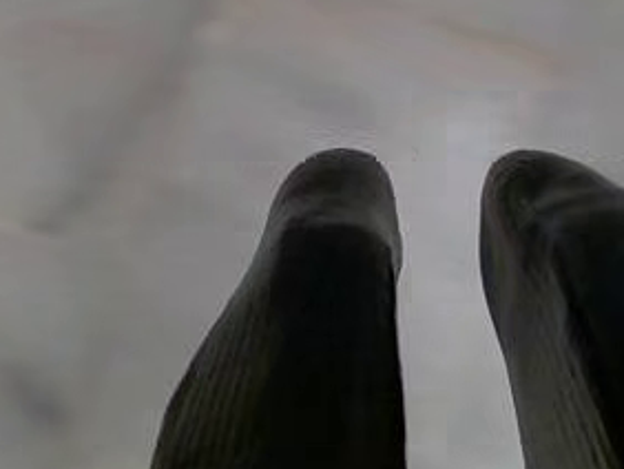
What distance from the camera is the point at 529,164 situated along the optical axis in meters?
0.092

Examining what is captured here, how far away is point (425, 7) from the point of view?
74.0 centimetres

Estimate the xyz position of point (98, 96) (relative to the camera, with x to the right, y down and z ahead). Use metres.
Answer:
(-0.183, -0.118, 0.756)

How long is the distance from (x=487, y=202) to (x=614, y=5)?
70.7 cm

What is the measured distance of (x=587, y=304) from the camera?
2.63 inches

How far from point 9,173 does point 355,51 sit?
1.020 ft

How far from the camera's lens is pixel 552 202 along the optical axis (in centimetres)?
7.9

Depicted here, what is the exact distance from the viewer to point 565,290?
2.72 inches

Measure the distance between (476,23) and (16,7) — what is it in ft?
1.316

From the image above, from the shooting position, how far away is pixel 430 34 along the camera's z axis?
2.424 ft

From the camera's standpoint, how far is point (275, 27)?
0.749m

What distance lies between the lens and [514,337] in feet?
0.280

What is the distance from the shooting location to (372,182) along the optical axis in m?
0.086

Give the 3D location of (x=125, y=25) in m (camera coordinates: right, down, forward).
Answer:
(-0.162, -0.181, 0.758)

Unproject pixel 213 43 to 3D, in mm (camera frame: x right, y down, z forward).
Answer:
(-84, -164, 752)
